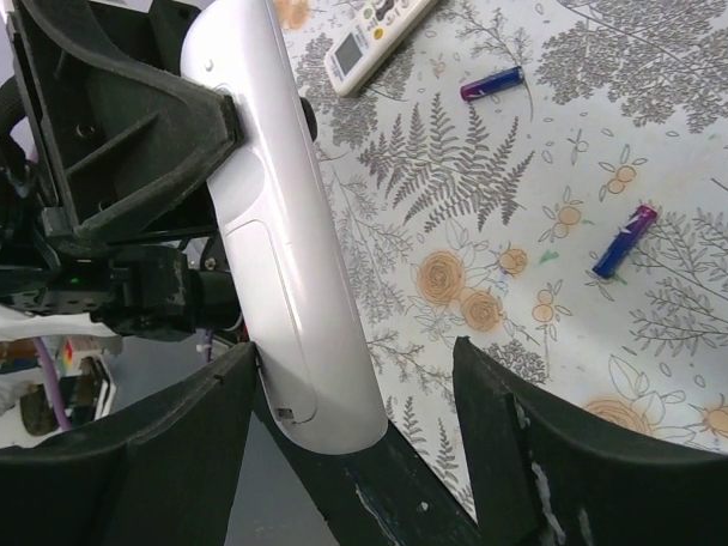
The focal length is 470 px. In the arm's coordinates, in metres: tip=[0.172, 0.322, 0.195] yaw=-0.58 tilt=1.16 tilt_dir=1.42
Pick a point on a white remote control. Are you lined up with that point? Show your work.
White remote control: at (384, 23)
Going straight down, the gripper lands at: (355, 353)
Error right in the picture ≈ -0.115 m, after correcting for the viewing angle (in raw pixels, the point is right of the landing spot)
Error up in the picture ≈ 0.251 m
Picture right, in the arm's axes = (cos(yaw), sin(yaw)) = (cos(-0.58), sin(-0.58)) = (0.836, -0.548)
Picture up, in the arm's axes = (-sin(yaw), cos(yaw)) = (0.548, 0.836)
Move = error right * picture right + error up * picture up = -0.115 * (0.836, -0.548) + 0.251 * (0.548, 0.836) = (0.041, 0.273) m
Goal = tip + move = (0.172, 0.322) + (0.041, 0.273) = (0.213, 0.595) m
Length of the move = sqrt(0.041^2 + 0.273^2) = 0.276 m
Lined up (within 0.02 m)? 0.276 >= 0.02, so no
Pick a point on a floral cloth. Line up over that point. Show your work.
Floral cloth: at (477, 210)
Going straight down, the gripper lands at: (355, 353)
Error right in the picture ≈ -0.057 m, after correcting for the viewing angle (in raw pixels, the point is right of the landing spot)
Error up in the picture ≈ 0.096 m
Picture right, in the arm's axes = (cos(yaw), sin(yaw)) = (cos(-0.58), sin(-0.58)) = (0.836, -0.548)
Picture up, in the arm's axes = (-sin(yaw), cos(yaw)) = (0.548, 0.836)
Move = error right * picture right + error up * picture up = -0.057 * (0.836, -0.548) + 0.096 * (0.548, 0.836) = (0.005, 0.111) m
Goal = tip + move = (0.172, 0.322) + (0.005, 0.111) = (0.177, 0.433) m
Length of the move = sqrt(0.005^2 + 0.111^2) = 0.111 m
Lined up already (within 0.02 m)? 0.111 >= 0.02, so no
